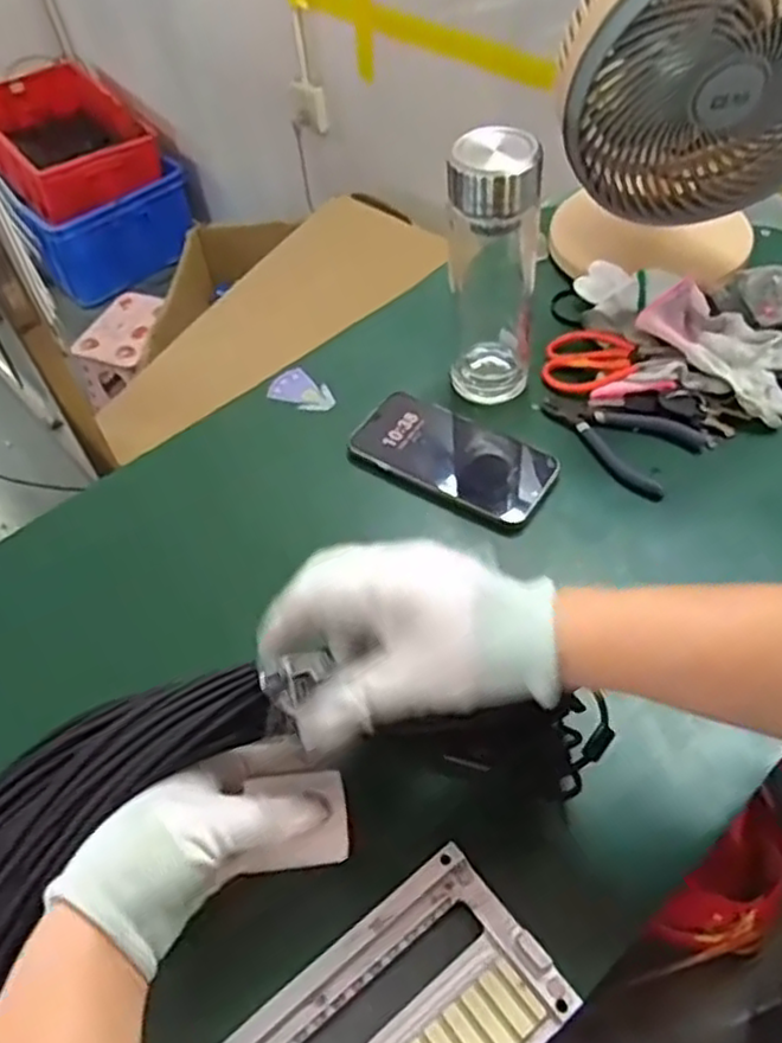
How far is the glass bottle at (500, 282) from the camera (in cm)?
61.9
